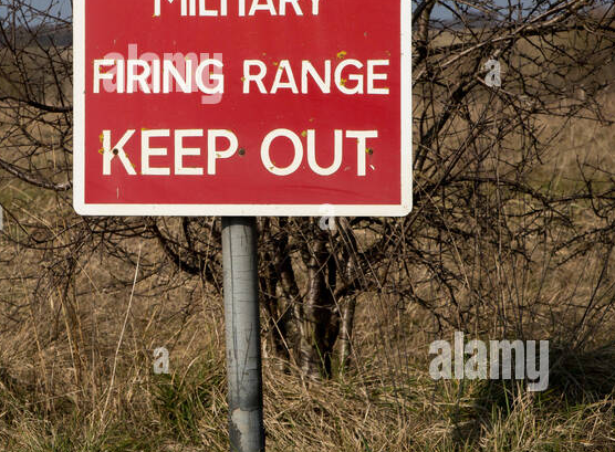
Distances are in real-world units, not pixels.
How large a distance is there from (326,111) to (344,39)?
0.67 feet

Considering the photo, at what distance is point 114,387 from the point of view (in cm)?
442

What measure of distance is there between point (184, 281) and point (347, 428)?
1.68 meters

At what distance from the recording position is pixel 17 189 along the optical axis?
724 cm

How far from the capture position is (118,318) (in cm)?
553

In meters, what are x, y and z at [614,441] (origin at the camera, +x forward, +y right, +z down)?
(4.14, 1.12, 0.79)

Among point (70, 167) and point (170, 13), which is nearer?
point (170, 13)

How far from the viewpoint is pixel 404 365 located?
4699mm

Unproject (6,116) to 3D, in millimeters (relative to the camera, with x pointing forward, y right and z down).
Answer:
(4976, -1495, -538)

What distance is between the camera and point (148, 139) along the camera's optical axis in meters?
2.83

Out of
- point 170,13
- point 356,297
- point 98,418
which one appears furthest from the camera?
point 356,297

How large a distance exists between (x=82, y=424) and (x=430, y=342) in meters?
1.75

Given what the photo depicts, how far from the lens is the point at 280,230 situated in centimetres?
495

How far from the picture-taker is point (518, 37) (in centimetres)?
461

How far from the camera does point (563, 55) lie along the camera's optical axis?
197 inches

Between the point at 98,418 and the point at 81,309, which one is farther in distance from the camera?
the point at 81,309

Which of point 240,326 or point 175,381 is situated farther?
point 175,381

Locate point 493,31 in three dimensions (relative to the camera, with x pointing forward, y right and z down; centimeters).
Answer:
(469, 82, -87)

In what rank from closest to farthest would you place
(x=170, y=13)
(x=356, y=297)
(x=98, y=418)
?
(x=170, y=13)
(x=98, y=418)
(x=356, y=297)

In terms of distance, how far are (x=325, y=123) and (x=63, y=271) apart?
2383mm

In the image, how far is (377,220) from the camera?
5.14m

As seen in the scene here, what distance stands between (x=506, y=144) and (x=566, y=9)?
1.38 m

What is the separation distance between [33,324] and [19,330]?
19 centimetres
